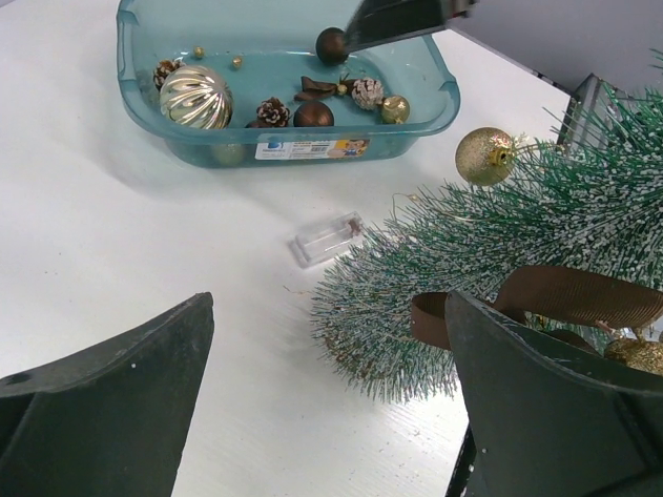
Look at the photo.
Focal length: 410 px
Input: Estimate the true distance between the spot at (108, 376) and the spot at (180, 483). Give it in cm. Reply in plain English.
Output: The distance from the spot at (108, 376) to the spot at (180, 483) is 29.7 centimetres.
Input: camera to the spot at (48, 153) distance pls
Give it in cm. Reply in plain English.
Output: In this image, the depth of the spot at (48, 153) is roughly 43.2 centimetres.
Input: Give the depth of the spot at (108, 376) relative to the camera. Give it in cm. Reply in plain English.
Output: In this image, the depth of the spot at (108, 376) is roughly 8.0 centimetres.
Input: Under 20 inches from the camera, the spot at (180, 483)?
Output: Yes.
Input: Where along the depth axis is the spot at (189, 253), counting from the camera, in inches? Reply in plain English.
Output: In this image, the depth of the spot at (189, 253) is roughly 16.2 inches.
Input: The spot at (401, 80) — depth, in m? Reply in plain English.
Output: In camera coordinates, the spot at (401, 80) has a depth of 0.568 metres.
